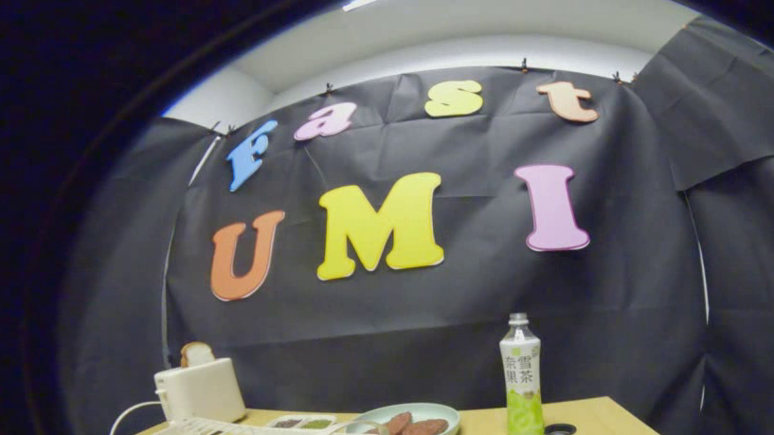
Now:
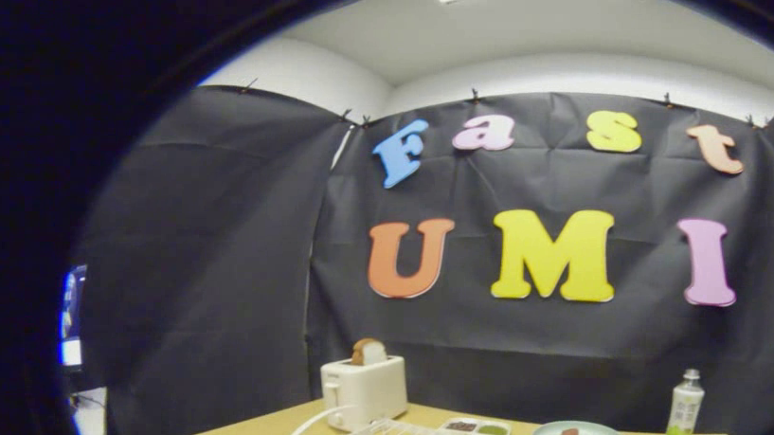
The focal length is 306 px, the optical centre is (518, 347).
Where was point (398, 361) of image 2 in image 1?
[224, 361]
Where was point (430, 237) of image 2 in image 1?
[263, 231]
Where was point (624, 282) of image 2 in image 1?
[456, 241]
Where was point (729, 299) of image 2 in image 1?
[582, 241]
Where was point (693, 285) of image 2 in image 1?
[535, 232]
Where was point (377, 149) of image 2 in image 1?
[230, 155]
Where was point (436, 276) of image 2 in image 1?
[267, 269]
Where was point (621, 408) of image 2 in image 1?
[472, 383]
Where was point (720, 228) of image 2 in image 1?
[565, 171]
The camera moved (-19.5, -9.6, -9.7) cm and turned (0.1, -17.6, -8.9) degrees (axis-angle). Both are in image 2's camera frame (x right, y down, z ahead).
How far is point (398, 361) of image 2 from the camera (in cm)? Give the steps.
Match in image 1: (224, 361)
Lens distortion: too large to triangulate
Depth by eye ≈ 71.9 cm
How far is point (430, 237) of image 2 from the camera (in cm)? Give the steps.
Match in image 1: (263, 231)
Lens distortion: too large to triangulate
Depth by eye ≈ 88.8 cm
